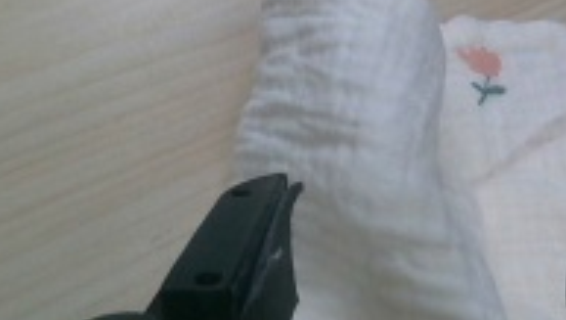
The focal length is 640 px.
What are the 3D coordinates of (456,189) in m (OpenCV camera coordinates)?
(0.060, 0.010, 0.212)

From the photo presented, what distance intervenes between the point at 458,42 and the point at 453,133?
0.047 metres

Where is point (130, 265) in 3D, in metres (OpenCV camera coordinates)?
(-0.044, 0.031, 0.192)

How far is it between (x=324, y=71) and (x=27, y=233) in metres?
0.099

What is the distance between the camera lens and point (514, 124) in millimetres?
230

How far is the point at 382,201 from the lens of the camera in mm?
152

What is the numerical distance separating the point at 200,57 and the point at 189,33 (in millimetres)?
12

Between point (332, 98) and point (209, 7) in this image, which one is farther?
point (209, 7)

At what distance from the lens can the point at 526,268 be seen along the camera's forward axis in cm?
19.8

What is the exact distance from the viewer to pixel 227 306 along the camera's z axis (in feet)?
0.236

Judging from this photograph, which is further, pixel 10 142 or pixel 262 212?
pixel 10 142

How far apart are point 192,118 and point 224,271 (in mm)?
151

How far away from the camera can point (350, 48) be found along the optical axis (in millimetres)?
178

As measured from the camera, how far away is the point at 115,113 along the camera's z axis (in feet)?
0.727

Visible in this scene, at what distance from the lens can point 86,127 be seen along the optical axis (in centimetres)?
21.7

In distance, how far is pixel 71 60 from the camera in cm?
23.3

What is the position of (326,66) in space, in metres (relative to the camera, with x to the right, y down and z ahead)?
(0.013, -0.026, 0.178)

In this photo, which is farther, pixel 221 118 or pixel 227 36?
pixel 227 36

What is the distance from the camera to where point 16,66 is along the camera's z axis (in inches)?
9.04

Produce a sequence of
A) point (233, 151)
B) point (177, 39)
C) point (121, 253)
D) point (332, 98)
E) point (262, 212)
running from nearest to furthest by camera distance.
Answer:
point (262, 212) → point (332, 98) → point (121, 253) → point (233, 151) → point (177, 39)

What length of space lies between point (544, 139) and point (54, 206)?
0.169 meters

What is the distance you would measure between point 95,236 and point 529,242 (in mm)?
137

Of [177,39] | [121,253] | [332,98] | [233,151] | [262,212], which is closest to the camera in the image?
[262,212]
